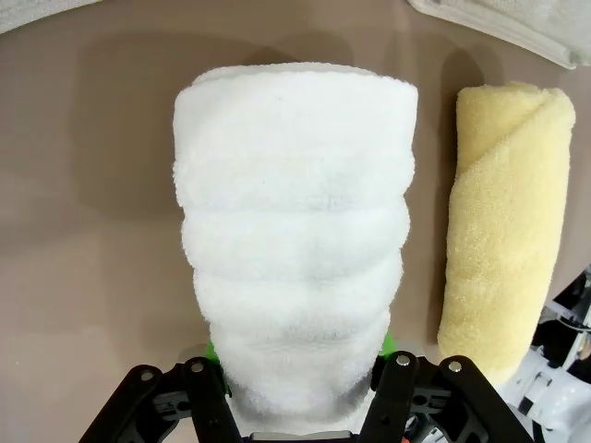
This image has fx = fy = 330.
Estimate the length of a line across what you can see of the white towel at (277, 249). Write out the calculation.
Actual span ≈ 6.9 cm
Edges: (182, 245), (401, 256)
Span in the image = √((401 − 182)² + (256 − 245)²) = 219 px
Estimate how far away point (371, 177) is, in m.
0.09
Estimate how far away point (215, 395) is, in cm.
8.6
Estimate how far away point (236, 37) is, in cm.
12.8
